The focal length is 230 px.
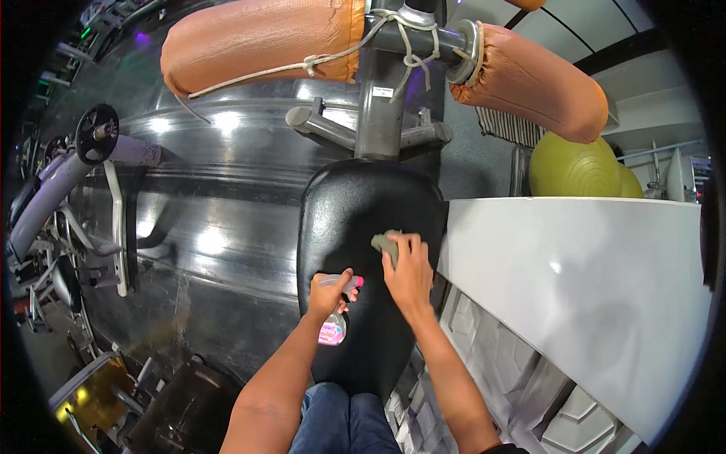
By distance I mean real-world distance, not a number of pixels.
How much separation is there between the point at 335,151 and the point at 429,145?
37.9cm

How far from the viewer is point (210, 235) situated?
3.059 feet

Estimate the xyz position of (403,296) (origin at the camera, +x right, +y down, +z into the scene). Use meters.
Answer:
(0.070, 0.111, 0.387)

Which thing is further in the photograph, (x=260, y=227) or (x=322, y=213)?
(x=260, y=227)

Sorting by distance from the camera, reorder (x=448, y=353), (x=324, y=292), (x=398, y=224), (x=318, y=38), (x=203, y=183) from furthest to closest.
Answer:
(x=203, y=183), (x=398, y=224), (x=324, y=292), (x=448, y=353), (x=318, y=38)

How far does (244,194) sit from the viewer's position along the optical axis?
914 mm

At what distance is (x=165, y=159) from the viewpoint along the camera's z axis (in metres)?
0.862

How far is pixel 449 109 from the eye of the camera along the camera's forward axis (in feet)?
3.025

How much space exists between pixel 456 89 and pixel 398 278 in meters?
0.311

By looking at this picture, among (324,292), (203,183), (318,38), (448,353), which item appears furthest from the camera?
(203,183)

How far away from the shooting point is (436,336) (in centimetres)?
34.6

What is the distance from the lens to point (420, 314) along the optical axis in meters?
0.367

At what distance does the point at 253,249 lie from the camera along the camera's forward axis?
3.153 ft

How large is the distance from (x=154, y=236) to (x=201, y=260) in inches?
15.20

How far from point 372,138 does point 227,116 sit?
0.868 meters

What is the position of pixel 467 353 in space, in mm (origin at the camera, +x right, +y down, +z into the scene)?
(247, 283, 451)

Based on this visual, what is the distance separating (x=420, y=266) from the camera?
1.310 feet

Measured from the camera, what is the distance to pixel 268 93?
2.813 feet

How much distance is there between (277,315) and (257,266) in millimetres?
262

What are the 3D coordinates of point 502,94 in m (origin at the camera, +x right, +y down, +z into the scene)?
(0.154, -0.153, 0.188)

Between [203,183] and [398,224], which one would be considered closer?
[398,224]

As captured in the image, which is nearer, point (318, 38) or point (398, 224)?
point (318, 38)

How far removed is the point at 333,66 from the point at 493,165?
1.036 m
